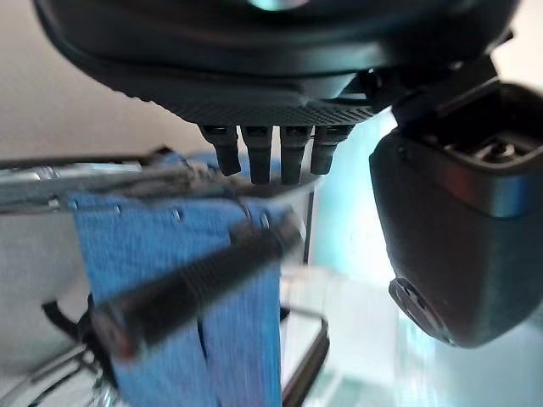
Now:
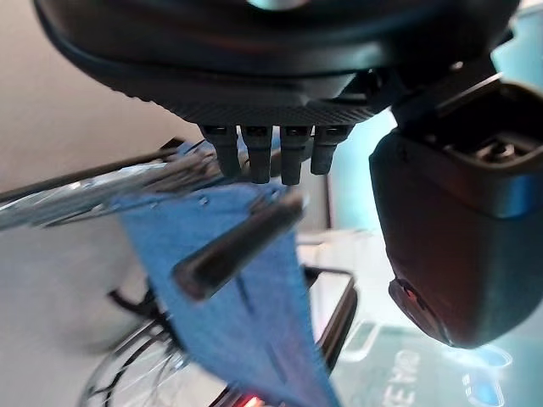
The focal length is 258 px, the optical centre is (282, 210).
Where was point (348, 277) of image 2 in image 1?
[320, 322]
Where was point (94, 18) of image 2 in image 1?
on the gripper
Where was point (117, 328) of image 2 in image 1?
[44, 347]
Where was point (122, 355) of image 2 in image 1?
[44, 381]
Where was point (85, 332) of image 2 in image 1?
[5, 347]
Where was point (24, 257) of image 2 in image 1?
out of view
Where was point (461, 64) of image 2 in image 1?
on the gripper
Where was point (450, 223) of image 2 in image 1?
on the gripper
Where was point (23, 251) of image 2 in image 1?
out of view
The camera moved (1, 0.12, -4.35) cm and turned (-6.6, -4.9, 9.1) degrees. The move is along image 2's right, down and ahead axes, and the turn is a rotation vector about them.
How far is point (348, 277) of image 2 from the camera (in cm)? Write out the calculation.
Match in image 1: (320, 322)
Lens distortion: small
Corrected for the turn = (320, 322) rotated by (6.6, 4.9, -9.1) degrees = (355, 281)
Shift in x = 355 - 348 = 7 px, too small to triangulate
Depth by eye ≈ 77.2 cm
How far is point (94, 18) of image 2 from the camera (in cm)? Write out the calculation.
Match in image 1: it moves with the camera, so can't triangulate
Depth by eye ≈ 4.5 cm
